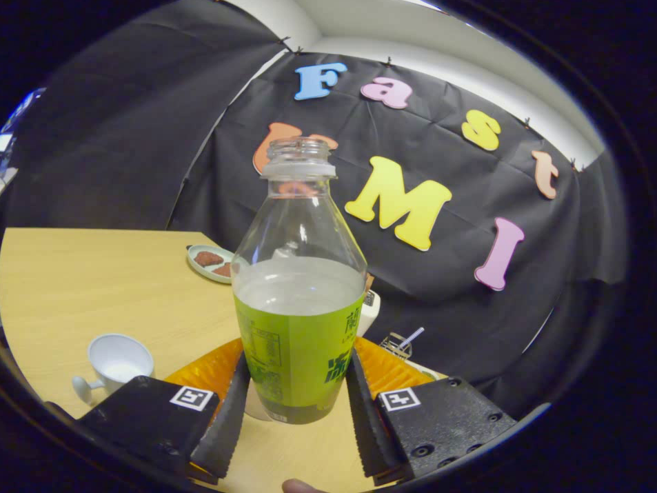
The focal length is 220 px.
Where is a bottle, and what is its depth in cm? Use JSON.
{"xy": [299, 267], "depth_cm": 8.4}
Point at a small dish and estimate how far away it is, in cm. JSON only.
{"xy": [195, 249], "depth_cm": 65.9}
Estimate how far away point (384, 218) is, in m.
0.71
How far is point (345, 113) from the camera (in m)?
0.77
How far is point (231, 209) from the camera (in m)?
0.85
